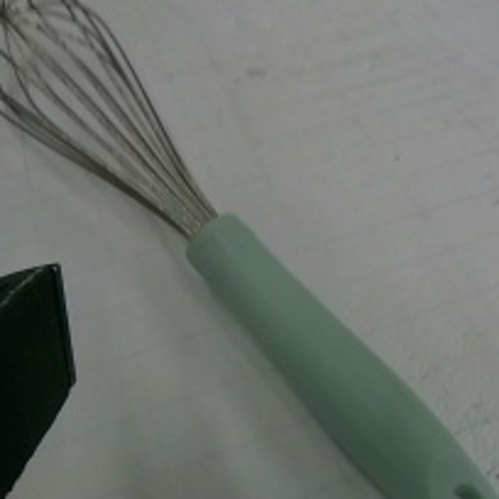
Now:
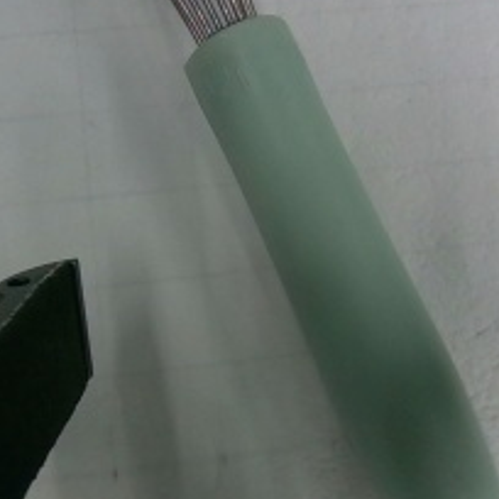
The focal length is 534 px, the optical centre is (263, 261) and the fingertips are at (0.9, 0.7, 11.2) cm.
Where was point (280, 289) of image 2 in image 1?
[278, 381]
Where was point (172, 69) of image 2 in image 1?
[175, 267]
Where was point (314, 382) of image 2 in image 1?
[320, 438]
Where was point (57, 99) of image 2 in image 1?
[105, 300]
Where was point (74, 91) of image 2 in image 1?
[115, 294]
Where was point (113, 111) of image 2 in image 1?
[142, 299]
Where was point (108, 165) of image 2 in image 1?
[145, 330]
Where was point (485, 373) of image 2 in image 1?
[438, 401]
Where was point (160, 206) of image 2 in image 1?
[184, 347]
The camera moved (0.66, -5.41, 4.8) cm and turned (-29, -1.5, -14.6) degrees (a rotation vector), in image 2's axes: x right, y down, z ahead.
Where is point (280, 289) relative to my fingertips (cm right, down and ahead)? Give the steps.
Match in image 1: (278, 381)
Lens distortion: small
Corrected for the turn = (278, 381) rotated by (29, 1.5, 14.6) degrees = (297, 109)
Disparity in y = 109 - 289 = -180 px
Pixels from centre = 109 - 261 = -152 px
Depth = (focal length * move down - pixels from centre * move ahead) / disparity = (534 * (-5.41) - (-152) * 4.8) / (-180) = (-2888.94 - (-729.6)) / (-180) = -2159.34 / (-180) = 12.0 cm
Right of the camera = (x - centre x) * depth / focal length = (280 - 263) * 12.0 / 534 = 0.4 cm
Down from the camera = (y - centre y) * depth / focal length = (289 - 261) * 12.0 / 534 = 0.6 cm
From the fingertips = (right, down, depth) - fingertips = (0.4, 0.6, 12.0) - (0.9, 0.7, 11.2) = (-0.5, -0.1, 0.8) cm
Between the fingers? maybe
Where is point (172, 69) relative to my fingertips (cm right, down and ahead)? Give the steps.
Match in image 1: (175, 267)
Lens distortion: small
Corrected for the turn = (175, 267) rotated by (29, 1.5, 14.6) degrees = (217, -49)
Disparity in y = -49 - 69 = -118 px
Pixels from centre = -49 - 261 = -310 px
Depth = (focal length * move down - pixels from centre * move ahead) / disparity = (534 * (-5.41) - (-310) * 4.8) / (-118) = (-2888.94 - (-1488)) / (-118) = -1400.94 / (-118) = 11.9 cm
Right of the camera = (x - centre x) * depth / focal length = (172 - 263) * 11.9 / 534 = -2.0 cm
Down from the camera = (y - centre y) * depth / focal length = (69 - 261) * 11.9 / 534 = -4.3 cm
From the fingertips = (right, down, depth) - fingertips = (-2.0, -4.3, 11.9) - (0.9, 0.7, 11.2) = (-2.9, -5.0, 0.7) cm
Between the fingers? no
